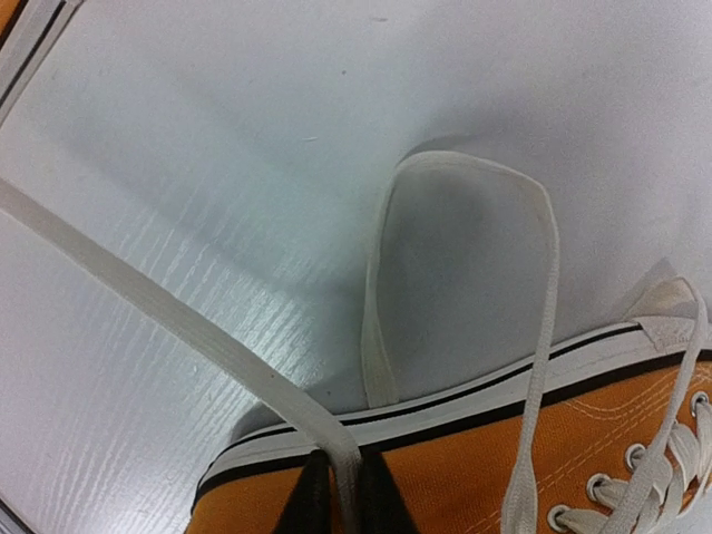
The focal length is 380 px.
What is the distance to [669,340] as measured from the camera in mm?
109

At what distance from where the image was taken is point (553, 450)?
0.092 meters

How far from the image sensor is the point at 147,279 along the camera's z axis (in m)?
0.131

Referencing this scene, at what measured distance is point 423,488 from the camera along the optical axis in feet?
0.293

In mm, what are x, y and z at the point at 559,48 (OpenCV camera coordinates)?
(77, -82, 115)

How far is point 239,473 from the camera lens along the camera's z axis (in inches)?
4.17

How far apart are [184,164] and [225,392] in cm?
8.6

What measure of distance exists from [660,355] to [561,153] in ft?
0.267

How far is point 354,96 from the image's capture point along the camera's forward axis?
12.0cm

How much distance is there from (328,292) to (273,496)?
0.224 ft

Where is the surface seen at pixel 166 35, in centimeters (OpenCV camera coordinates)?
(-7.3, -9.0, 11.7)

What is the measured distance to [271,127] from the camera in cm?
12.2

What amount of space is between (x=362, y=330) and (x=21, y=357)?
173 millimetres

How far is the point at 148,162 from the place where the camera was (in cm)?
12.5

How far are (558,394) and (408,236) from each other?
0.071m

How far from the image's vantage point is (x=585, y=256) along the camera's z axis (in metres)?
0.125

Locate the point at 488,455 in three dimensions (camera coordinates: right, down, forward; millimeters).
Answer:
(37, 52, 94)

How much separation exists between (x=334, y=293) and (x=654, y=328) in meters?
0.123
